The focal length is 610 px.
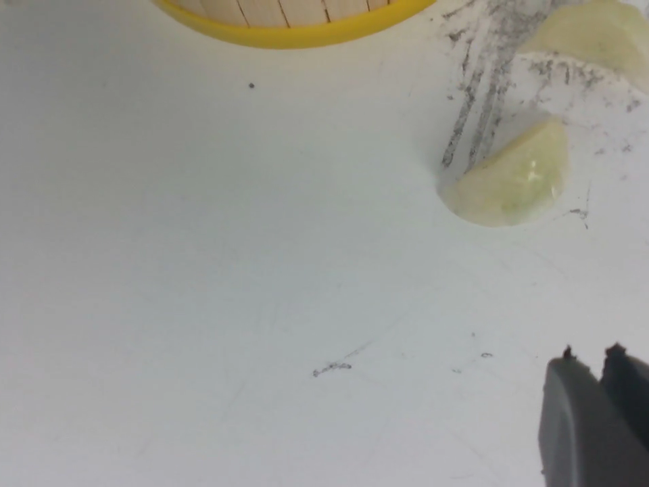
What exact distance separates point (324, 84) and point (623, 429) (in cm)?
23.4

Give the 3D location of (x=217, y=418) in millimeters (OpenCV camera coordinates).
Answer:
(-46, 75, 264)

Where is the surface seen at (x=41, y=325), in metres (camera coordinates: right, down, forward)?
(-0.132, 0.039, 0.291)

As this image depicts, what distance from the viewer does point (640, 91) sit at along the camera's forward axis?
0.868ft

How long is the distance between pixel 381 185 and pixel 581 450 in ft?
0.663

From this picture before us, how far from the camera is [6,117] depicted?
0.325 meters

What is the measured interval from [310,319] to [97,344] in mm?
100

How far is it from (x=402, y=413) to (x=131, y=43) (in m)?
0.228

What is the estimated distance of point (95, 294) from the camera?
290mm

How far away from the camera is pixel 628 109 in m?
0.264

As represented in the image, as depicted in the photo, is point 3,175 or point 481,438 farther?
point 3,175

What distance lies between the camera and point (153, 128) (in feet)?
1.006

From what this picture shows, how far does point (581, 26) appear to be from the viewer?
10.03 inches

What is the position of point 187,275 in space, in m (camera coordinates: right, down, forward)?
(-0.063, 0.015, 0.284)

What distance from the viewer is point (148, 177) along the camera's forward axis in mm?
300

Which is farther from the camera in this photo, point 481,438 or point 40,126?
point 40,126

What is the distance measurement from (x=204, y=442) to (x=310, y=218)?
0.354 feet

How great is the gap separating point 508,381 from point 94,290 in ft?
0.624

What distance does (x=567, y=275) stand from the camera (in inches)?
9.91

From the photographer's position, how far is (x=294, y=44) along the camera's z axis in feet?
0.967
